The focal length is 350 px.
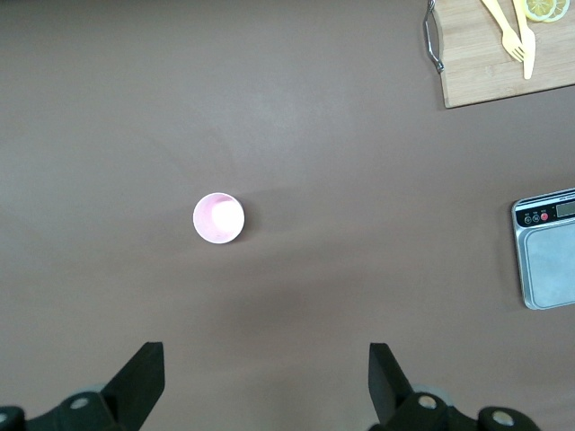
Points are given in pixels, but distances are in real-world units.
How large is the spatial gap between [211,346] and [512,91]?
0.689 meters

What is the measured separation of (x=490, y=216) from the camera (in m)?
0.614

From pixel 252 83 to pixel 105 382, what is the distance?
0.592m

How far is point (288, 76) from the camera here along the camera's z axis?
576 millimetres

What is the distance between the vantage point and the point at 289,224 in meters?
0.606

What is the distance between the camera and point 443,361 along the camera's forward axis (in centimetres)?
64.4

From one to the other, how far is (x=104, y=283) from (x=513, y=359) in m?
0.761

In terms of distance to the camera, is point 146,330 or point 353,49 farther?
point 146,330

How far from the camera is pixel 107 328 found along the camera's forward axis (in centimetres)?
61.8

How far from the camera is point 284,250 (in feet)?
2.005

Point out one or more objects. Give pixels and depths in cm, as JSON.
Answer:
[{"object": "cup", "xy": [218, 218], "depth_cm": 59.5}]

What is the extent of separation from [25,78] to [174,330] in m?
0.489

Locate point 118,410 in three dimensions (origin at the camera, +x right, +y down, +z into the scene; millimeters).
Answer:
(-56, 63, 113)

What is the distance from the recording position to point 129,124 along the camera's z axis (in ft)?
1.895

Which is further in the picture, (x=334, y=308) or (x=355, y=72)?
(x=334, y=308)

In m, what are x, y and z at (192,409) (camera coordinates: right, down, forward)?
(-0.181, 0.352, 0.641)

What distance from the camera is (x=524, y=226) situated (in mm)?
597
